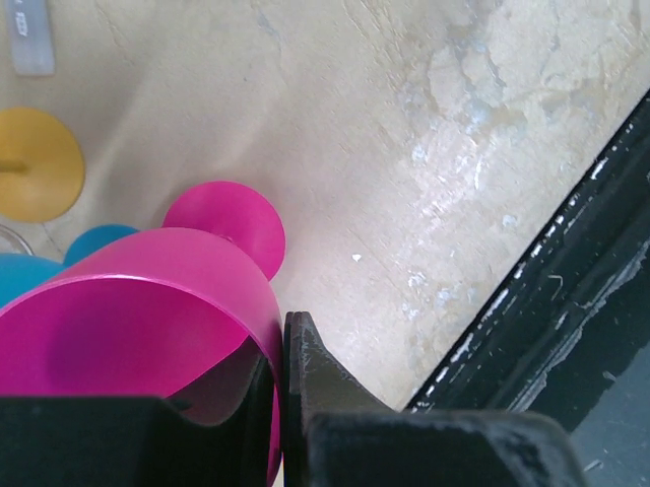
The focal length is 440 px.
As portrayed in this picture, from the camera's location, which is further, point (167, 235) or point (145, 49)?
point (145, 49)

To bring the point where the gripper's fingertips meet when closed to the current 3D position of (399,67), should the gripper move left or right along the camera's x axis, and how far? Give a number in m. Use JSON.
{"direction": "right", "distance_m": 0.060}

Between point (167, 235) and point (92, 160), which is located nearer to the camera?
point (167, 235)

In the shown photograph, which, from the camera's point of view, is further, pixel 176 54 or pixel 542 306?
pixel 542 306

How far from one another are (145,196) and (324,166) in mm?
122

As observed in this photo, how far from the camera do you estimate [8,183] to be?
281 millimetres

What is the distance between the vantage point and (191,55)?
0.277m

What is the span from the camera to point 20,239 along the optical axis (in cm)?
29.0

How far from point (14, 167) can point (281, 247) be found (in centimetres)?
17.6

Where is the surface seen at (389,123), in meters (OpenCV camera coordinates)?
(0.042, -0.080, 0.292)

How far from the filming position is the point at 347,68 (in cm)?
28.4

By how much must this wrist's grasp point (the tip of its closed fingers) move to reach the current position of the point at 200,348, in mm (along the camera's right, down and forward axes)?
(-35, 13, 13)

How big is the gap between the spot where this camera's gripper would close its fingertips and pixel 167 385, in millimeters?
53

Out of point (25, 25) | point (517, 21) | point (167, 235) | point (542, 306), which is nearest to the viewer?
point (167, 235)

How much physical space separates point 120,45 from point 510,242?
0.292 metres

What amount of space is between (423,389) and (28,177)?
1.027 ft

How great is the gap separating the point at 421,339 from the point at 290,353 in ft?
0.752

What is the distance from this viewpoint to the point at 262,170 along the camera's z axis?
292 mm

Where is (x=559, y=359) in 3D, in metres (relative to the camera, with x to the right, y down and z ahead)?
(0.170, 0.085, 0.320)

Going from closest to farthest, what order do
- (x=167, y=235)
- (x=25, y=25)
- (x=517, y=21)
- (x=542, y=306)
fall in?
(x=167, y=235)
(x=25, y=25)
(x=517, y=21)
(x=542, y=306)

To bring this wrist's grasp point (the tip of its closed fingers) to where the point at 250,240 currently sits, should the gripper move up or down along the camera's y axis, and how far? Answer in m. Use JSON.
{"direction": "up", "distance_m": 0.028}

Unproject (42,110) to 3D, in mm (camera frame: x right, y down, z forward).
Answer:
(-184, -87, 277)

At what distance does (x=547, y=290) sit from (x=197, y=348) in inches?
10.15

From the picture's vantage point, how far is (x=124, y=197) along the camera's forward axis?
0.290 m

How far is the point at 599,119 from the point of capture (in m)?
0.300

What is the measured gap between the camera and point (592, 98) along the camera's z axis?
11.69 inches

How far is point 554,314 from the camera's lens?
0.317m
